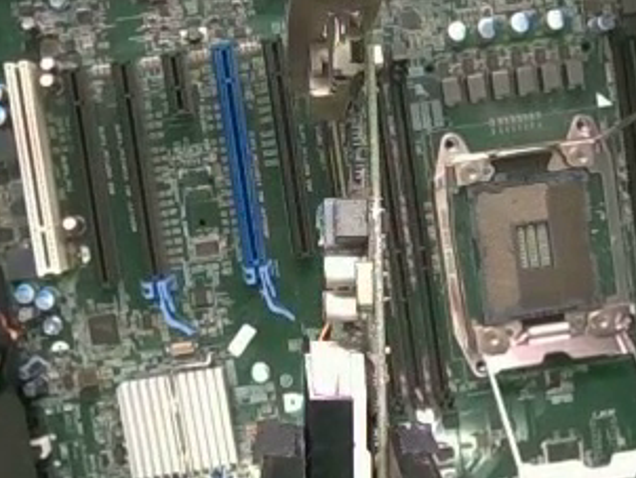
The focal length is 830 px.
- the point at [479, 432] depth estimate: 35 cm
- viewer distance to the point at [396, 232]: 34 cm
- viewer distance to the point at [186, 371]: 34 cm
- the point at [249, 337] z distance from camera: 35 cm
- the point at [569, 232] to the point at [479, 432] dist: 9 cm
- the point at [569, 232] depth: 35 cm
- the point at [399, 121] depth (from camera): 34 cm
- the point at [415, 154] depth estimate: 34 cm
